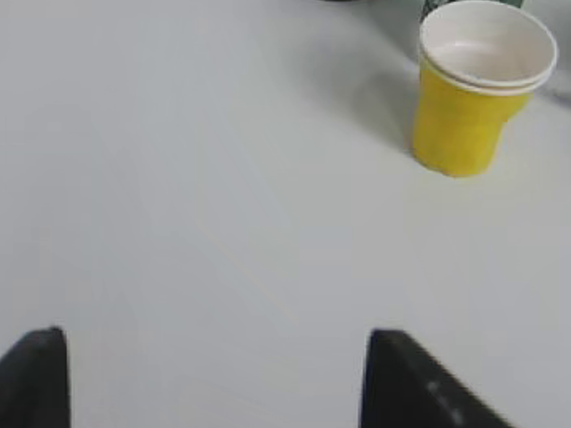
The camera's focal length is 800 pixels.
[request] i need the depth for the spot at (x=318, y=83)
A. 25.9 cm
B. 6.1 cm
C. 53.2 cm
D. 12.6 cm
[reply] C. 53.2 cm
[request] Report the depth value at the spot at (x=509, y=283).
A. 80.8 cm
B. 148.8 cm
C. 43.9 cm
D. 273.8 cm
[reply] C. 43.9 cm
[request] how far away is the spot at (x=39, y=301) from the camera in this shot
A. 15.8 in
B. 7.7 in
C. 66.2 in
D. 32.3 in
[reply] A. 15.8 in
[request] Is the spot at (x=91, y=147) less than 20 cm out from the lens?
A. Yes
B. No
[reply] B. No
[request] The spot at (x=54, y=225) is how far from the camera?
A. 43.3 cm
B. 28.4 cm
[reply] A. 43.3 cm
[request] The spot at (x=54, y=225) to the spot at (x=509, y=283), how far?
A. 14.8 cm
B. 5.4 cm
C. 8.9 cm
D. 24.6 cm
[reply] D. 24.6 cm
